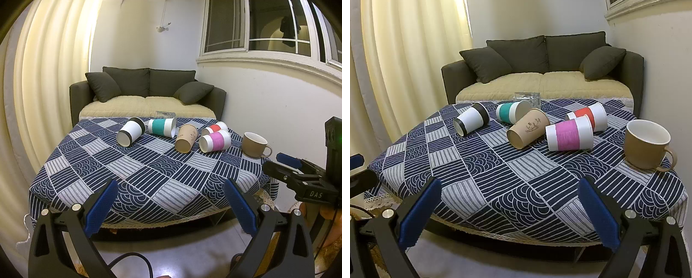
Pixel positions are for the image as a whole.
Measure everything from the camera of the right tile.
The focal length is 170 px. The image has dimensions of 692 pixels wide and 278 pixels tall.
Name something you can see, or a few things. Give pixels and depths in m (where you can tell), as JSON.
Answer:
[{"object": "black-banded white cup", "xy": [471, 120], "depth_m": 0.456}, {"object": "dark sofa", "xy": [543, 65], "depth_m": 1.375}, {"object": "brown cup", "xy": [528, 127], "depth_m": 0.368}, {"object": "teal cup", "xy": [512, 111], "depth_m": 0.449}, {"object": "clear glass", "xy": [527, 98]}, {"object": "blue patterned cloth", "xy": [524, 178], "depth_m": 0.298}]

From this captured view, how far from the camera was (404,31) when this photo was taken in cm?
79.0

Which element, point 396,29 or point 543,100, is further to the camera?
point 396,29

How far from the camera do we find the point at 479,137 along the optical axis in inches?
17.84

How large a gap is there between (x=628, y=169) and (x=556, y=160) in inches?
5.87

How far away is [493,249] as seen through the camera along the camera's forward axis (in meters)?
0.526

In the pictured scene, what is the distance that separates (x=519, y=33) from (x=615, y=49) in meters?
0.965

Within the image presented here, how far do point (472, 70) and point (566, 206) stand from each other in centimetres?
124.4

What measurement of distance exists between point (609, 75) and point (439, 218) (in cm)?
125.3

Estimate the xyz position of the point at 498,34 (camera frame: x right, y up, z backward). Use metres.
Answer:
(-0.203, 1.047, -1.458)

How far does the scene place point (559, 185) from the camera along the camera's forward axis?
0.269m

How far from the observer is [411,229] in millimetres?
65

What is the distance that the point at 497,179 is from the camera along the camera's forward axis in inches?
11.94

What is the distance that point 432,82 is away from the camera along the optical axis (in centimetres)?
118.1

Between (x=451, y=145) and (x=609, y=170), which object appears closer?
(x=609, y=170)

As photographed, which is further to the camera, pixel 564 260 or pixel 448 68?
pixel 448 68

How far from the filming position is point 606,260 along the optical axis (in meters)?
0.424

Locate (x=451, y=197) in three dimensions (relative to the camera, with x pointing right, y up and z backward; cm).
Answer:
(-12.5, -10.9, -27.8)
